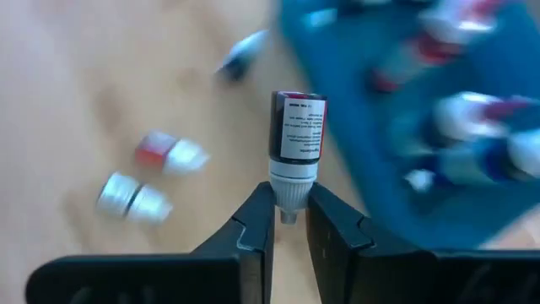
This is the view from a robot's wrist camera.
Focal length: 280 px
Seen from the camera, the white cap @ (293,177) lies at a depth of 90 millimeters.
The bottle @ (299,108) has a width of 16 millimeters.
